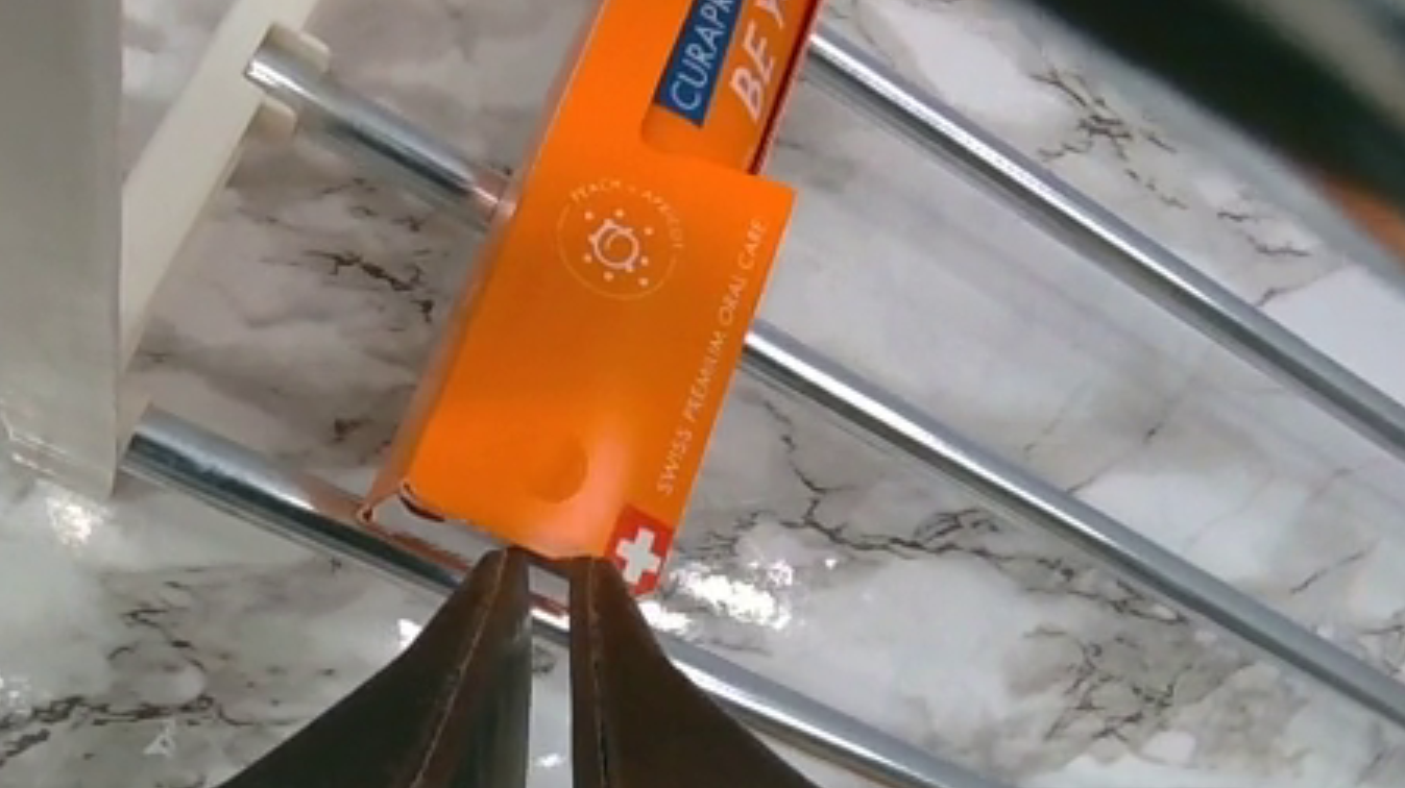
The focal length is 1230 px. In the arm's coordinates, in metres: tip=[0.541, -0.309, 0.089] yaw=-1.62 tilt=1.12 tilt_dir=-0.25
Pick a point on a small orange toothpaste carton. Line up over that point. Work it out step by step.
Small orange toothpaste carton: at (561, 420)
Going straight down, the gripper lands at: (547, 588)
Gap right in the image ≈ 0.001 m
Gap up in the image ≈ 0.021 m
Image right, in the arm's axes = (cos(yaw), sin(yaw)) = (cos(-1.62), sin(-1.62)) = (-0.049, -0.999)
Image up, in the arm's axes = (-sin(yaw), cos(yaw)) = (0.999, -0.049)
Move = gap right × image right + gap up × image up = 0.001 × (-0.049, -0.999) + 0.021 × (0.999, -0.049) = (0.021, -0.002) m
Target = tip + move = (0.541, -0.309) + (0.021, -0.002) = (0.562, -0.311) m
Distance to move = √(0.021² + (-0.002)²) = 0.021 m
Lined up before the move (within 0.02 m)? 0.021 ≥ 0.02, so no
